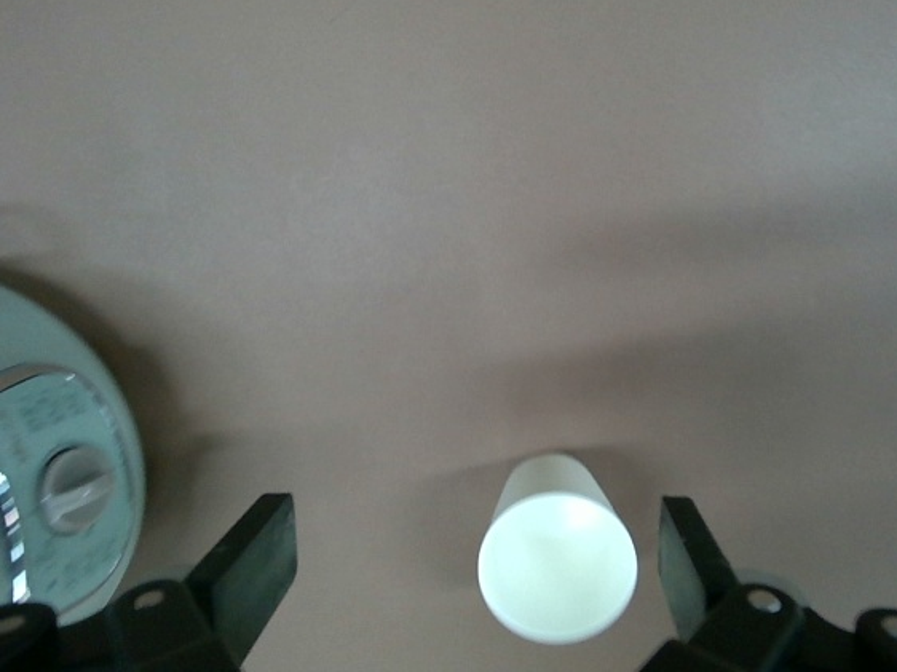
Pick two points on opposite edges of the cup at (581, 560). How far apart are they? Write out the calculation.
Physical size ~ 7.6 cm
Opposite edges: (490, 525), (636, 582)
Size in the image = sqrt((636 - 490)**2 + (582 - 525)**2) = 157 px
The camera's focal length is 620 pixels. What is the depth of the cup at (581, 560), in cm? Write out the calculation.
Depth = focal length * physical size / size in the image = 620 * 7.6 / 157 = 30.0 cm
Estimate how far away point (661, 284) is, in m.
0.37
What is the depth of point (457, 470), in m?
0.38
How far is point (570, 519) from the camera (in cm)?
30.0
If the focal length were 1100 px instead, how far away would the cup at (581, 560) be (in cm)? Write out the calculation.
Depth = focal length * physical size / size in the image = 1100 * 7.6 / 157 = 53.2 cm
